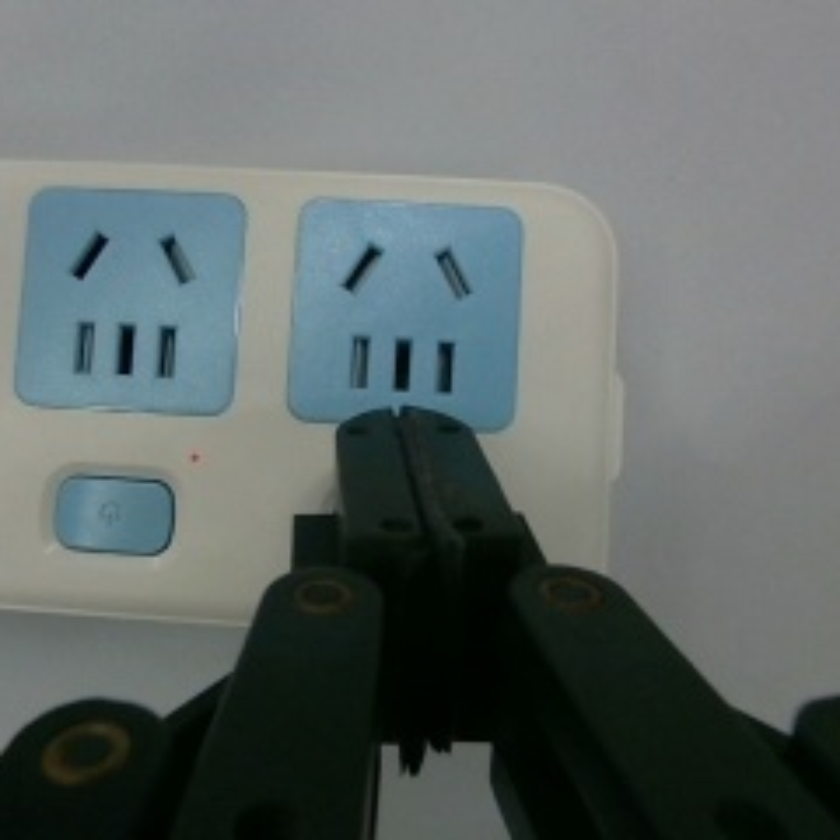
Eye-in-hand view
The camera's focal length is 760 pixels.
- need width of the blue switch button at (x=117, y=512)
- About 0.011 metres.
